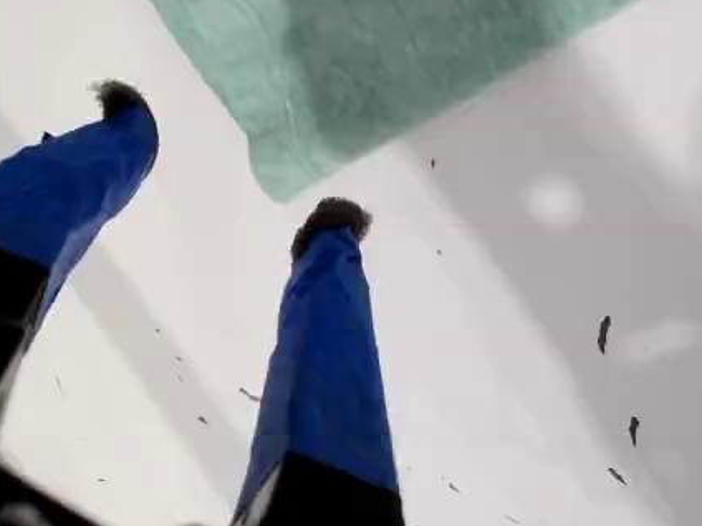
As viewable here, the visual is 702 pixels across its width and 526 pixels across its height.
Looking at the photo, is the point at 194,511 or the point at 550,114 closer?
the point at 550,114

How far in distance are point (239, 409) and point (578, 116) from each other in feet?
0.561

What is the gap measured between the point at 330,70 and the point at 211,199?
68 mm

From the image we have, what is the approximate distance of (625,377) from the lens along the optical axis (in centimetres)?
23.2

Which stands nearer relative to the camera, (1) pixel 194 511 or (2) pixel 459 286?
(2) pixel 459 286

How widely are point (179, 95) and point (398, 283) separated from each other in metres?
0.094

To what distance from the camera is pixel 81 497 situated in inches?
15.30

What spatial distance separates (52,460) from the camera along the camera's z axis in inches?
15.29

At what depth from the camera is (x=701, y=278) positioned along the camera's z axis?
0.210 m

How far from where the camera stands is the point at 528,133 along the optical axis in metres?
0.214

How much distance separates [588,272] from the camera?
223mm

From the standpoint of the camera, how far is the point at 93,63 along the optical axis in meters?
0.273

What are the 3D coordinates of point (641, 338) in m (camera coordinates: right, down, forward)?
(0.077, 0.020, 0.224)

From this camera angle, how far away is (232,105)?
0.253 meters

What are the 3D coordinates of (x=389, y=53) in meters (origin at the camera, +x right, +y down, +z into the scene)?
(0.010, -0.057, 0.222)

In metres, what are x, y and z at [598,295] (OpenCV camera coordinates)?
(0.066, 0.009, 0.225)

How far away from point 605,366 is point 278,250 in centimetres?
10.7

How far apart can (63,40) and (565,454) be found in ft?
0.698

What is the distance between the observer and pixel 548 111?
0.210 m

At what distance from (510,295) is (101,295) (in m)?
0.168
